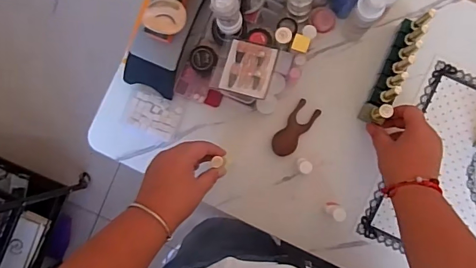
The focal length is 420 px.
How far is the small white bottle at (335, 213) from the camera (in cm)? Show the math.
Opposite edges: (327, 206), (343, 220)
Physical size ≈ 3.1 cm
Apparent size = √((343 - 327)² + (220 - 206)²) = 21 px
Distance = focal length · physical size / apparent size = 420 · 3.1 / 21 = 62.0 cm
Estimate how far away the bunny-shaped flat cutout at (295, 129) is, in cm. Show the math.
Opposite edges: (306, 101), (272, 149)
Physical size ≈ 9.0 cm
Apparent size = √((306 - 272)² + (149 - 101)²) = 59 px
Distance = focal length · physical size / apparent size = 420 · 9.0 / 59 = 64.1 cm
